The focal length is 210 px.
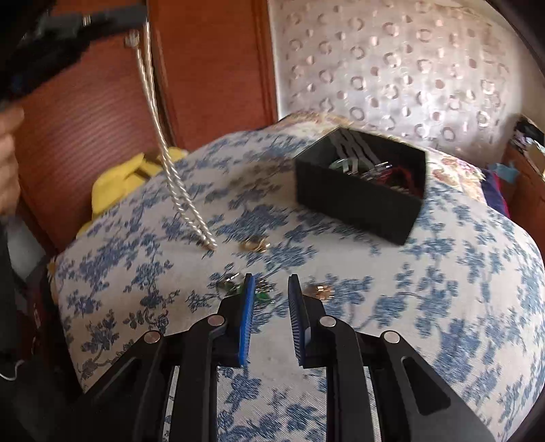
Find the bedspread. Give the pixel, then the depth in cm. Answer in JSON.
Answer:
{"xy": [443, 306], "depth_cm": 12.4}

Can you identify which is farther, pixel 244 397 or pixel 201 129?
pixel 201 129

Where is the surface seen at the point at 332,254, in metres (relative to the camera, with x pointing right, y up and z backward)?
(0.053, -0.022, -0.179)

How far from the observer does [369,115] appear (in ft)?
5.420

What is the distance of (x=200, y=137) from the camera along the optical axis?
2.990ft

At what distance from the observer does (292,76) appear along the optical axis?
5.856 ft

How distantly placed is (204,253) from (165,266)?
0.142ft

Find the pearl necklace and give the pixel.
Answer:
(170, 163)

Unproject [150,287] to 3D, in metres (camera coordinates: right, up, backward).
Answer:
(-0.115, -0.055, -0.169)

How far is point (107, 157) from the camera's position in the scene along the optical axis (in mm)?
591

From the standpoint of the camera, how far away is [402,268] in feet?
0.518

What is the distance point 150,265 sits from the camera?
18.8 centimetres

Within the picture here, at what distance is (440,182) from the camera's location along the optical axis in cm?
24.0

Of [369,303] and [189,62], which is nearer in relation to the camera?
[369,303]

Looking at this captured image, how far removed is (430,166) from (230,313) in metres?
1.186

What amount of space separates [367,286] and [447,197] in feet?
0.679

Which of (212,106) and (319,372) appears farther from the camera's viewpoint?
(212,106)

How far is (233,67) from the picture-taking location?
0.867 m

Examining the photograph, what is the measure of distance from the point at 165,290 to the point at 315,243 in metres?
0.145
